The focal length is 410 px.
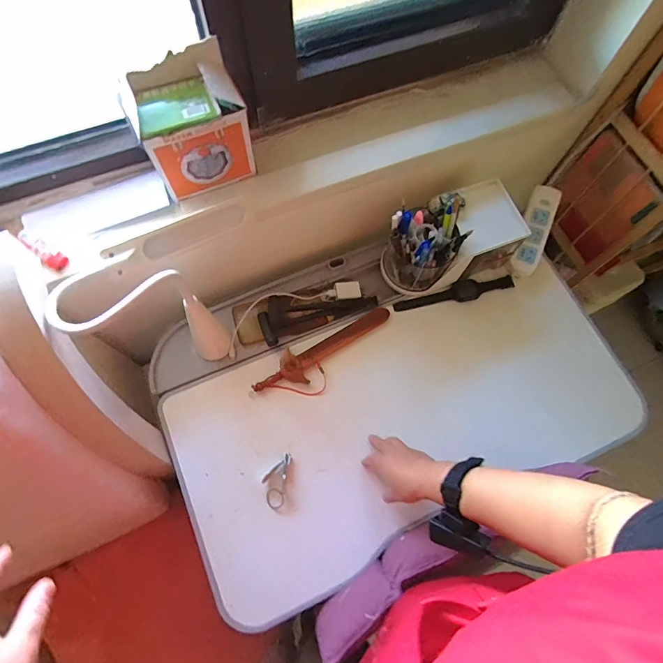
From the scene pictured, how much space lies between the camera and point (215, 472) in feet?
2.149

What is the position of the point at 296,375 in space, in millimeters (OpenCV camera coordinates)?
(-60, 76, 706)

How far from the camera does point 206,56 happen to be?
1.706 feet

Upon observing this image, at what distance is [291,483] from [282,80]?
24.27 inches

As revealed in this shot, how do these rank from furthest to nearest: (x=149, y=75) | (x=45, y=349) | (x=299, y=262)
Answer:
(x=299, y=262), (x=149, y=75), (x=45, y=349)

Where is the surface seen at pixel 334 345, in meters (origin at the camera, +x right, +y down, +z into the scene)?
(0.006, 0.026, 0.724)

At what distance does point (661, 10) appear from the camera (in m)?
0.598

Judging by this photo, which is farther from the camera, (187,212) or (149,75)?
(187,212)

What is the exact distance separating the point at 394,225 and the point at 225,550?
579 millimetres

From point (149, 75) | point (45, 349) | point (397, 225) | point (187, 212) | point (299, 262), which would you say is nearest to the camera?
point (45, 349)

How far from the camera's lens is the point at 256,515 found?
64.3 cm

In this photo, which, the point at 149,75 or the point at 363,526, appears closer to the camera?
the point at 149,75

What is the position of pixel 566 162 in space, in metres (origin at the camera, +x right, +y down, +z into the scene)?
(0.490, -0.351, 0.845)

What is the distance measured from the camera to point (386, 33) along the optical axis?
667 millimetres

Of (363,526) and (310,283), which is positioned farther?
(310,283)

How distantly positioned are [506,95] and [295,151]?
424 mm

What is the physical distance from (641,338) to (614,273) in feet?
2.118

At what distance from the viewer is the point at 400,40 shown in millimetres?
683

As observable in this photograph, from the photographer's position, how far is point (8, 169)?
1.941ft

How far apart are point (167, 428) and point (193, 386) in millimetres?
79

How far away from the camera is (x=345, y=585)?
2.027 ft

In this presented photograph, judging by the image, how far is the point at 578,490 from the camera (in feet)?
1.266

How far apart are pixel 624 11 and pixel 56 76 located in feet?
2.748
